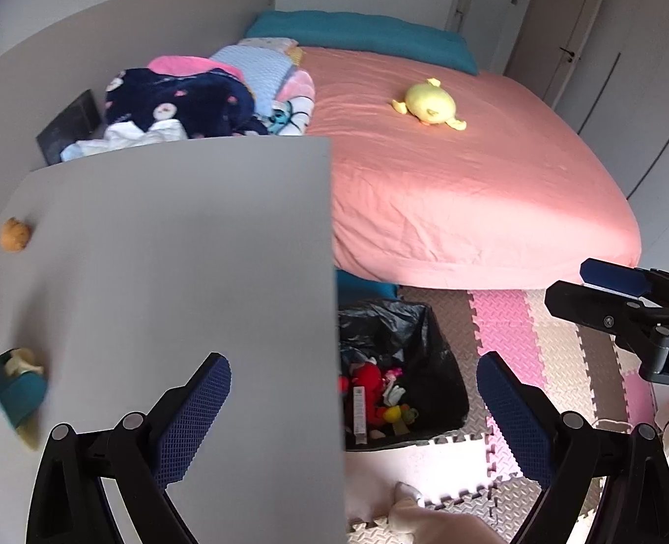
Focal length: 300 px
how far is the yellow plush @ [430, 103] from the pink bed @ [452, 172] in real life 29.3 cm.
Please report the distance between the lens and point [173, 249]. 21.2 cm.
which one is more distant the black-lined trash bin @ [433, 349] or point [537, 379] Point [537, 379].
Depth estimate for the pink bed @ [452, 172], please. 77.1 cm.
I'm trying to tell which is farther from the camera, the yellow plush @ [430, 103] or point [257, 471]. The yellow plush @ [430, 103].
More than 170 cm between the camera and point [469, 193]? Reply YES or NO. NO.
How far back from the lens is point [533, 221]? 78.4 cm.
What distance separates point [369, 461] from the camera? 74.6 cm.
